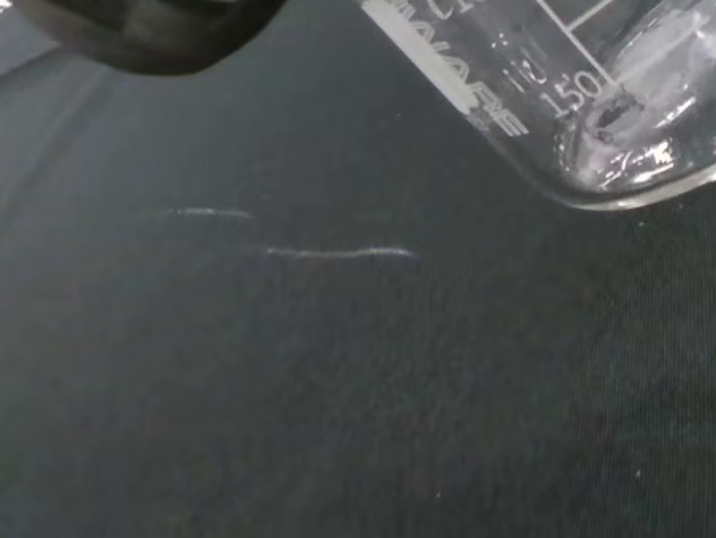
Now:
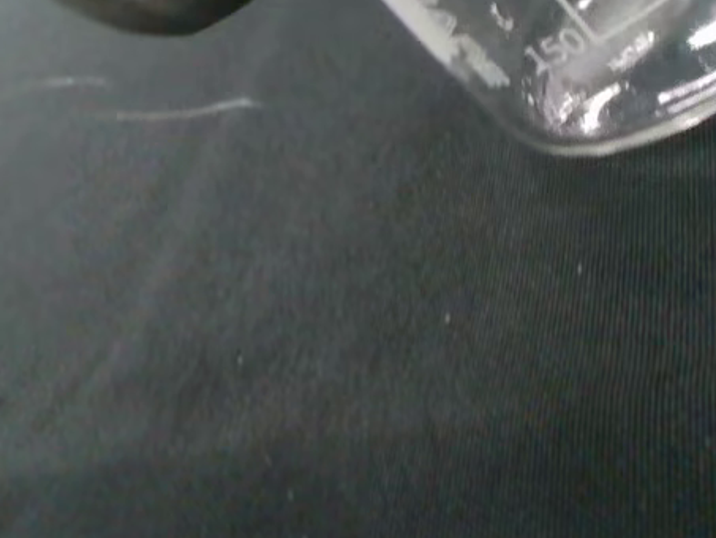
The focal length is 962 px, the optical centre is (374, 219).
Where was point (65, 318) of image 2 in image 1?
[250, 444]
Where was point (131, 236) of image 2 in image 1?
[304, 370]
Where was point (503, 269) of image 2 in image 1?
[684, 430]
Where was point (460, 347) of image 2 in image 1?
[655, 498]
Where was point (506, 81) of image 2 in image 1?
moved
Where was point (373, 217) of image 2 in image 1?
[548, 371]
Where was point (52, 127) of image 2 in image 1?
[199, 257]
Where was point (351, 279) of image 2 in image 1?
[537, 428]
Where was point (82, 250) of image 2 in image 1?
[255, 380]
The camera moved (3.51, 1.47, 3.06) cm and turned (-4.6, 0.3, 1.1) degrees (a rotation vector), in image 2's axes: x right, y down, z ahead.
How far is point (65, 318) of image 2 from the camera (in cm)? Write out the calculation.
Same point in image 1: (250, 444)
Lens distortion: small
With the camera's turn undone = (250, 444) rotated by (4.6, -0.3, -1.1) degrees = (250, 366)
Shift in x = 250 - 65 = 185 px
Pixels from centre = 250 - 374 = -124 px
Depth = (focal length * move right - pixels from centre * move ahead) / shift = (962 * 3.51 - (-124) * 3.06) / 185 = (3376.62 - (-379.44)) / 185 = 3756.06 / 185 = 20.3 cm
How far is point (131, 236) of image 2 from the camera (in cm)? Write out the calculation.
Same point in image 1: (304, 370)
Lens distortion: small
With the camera's turn undone = (304, 370) rotated by (4.6, -0.3, -1.1) degrees = (302, 293)
Shift in x = 302 - 131 = 171 px
Pixels from centre = 302 - 374 = -72 px
Depth = (focal length * move right - pixels from centre * move ahead) / shift = (962 * 3.51 - (-72) * 3.06) / 171 = (3376.62 - (-220.32)) / 171 = 3596.94 / 171 = 21.0 cm
